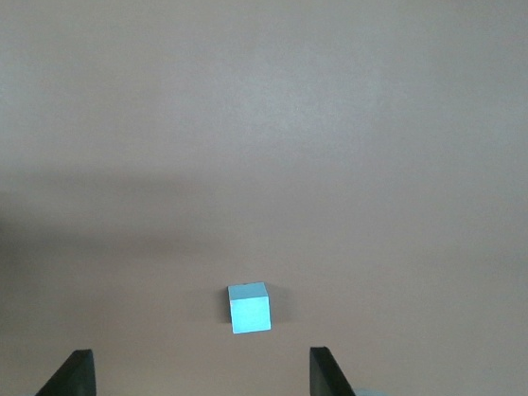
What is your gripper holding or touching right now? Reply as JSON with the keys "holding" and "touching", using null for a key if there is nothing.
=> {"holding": null, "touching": null}
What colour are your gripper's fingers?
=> Black
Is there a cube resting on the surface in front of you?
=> Yes, there is a cube on the surface.
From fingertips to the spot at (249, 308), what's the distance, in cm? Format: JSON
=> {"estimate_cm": 43.2}
